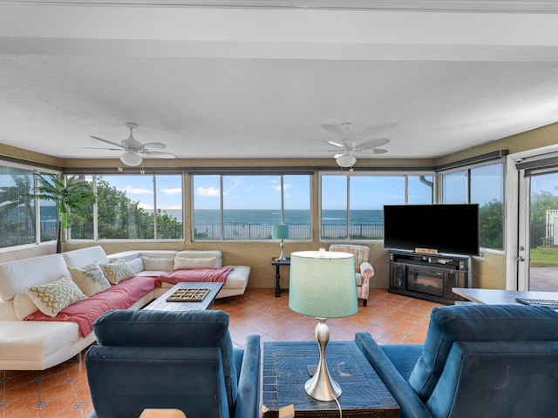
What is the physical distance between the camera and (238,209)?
5461mm

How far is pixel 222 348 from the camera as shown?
1219 mm

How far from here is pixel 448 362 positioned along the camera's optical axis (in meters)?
1.17

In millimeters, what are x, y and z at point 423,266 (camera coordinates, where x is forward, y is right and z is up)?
(4469, 2462, -989)

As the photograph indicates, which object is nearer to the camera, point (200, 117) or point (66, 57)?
point (66, 57)

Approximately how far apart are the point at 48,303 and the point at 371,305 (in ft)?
13.6

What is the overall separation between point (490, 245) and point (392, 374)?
382 centimetres

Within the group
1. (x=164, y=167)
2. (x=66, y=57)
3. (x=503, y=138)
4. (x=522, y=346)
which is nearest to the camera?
(x=522, y=346)

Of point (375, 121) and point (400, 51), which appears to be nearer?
point (400, 51)

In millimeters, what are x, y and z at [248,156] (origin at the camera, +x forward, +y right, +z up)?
(5059, -581, 1019)

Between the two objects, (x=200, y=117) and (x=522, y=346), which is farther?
(x=200, y=117)

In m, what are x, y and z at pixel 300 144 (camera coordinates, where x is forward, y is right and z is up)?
(4.20, 0.34, 1.03)

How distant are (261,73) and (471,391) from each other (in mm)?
2254

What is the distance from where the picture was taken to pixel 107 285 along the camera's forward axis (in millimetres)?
3570

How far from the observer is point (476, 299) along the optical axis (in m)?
2.35

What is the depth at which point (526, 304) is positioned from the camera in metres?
2.14

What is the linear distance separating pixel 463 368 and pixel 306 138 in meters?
3.25

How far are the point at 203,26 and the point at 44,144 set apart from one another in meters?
4.54

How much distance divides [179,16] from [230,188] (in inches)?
168

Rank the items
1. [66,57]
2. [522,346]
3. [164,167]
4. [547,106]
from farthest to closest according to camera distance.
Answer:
[164,167] > [547,106] > [66,57] > [522,346]

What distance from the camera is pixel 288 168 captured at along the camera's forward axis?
5.15 meters

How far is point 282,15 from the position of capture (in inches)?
48.6

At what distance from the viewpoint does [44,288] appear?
270cm
